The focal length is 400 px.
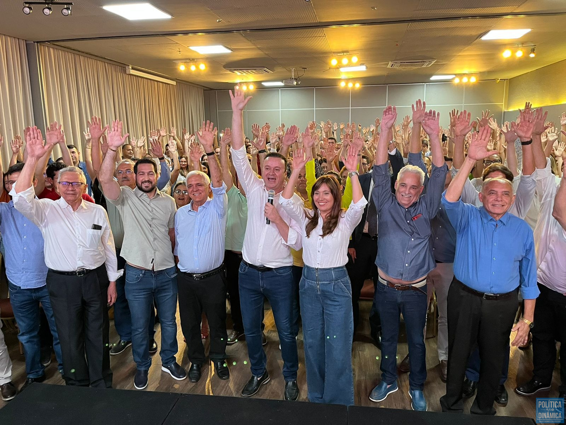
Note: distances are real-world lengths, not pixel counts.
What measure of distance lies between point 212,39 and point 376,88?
26.9 feet

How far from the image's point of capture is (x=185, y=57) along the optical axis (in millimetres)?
8320

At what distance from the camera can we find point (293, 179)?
2611 mm

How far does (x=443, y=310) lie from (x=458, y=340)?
0.68m

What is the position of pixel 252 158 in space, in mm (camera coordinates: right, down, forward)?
(-361, -625, 4668)

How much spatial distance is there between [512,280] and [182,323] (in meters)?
2.39

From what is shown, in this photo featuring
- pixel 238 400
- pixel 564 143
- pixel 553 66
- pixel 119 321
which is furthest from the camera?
pixel 553 66

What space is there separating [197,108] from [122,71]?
461 centimetres

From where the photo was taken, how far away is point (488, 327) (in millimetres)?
2467

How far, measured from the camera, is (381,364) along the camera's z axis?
2971mm

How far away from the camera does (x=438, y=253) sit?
3.14 metres

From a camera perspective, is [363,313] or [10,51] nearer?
[363,313]

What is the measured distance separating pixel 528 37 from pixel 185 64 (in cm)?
683

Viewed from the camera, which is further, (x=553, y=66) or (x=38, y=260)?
(x=553, y=66)

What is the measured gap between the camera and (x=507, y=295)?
2436 mm

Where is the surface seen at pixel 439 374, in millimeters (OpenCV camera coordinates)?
(1263, 1312, 3236)

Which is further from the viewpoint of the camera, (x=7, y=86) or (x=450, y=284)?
(x=7, y=86)

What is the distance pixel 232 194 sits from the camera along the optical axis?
3555 millimetres

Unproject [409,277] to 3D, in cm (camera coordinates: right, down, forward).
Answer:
(85, 44, 270)

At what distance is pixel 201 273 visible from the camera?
3.04 metres

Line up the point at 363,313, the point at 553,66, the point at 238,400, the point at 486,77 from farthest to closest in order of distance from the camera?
the point at 486,77
the point at 553,66
the point at 363,313
the point at 238,400

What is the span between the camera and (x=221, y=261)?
10.4ft

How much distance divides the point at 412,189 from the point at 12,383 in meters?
3.37
